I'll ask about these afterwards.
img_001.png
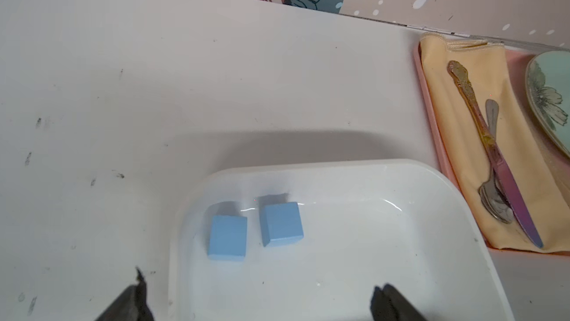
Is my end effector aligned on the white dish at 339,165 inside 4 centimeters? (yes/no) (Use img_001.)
No
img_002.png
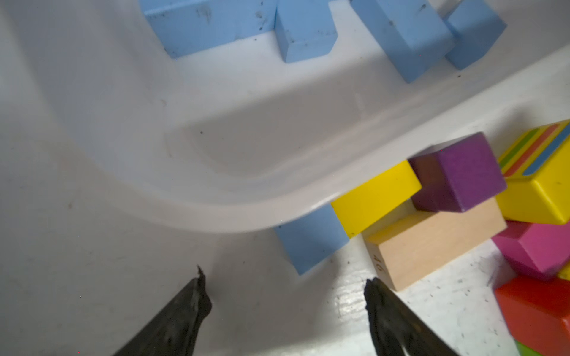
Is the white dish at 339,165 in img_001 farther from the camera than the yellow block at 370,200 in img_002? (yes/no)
Yes
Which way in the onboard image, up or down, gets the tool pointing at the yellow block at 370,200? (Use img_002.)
Up
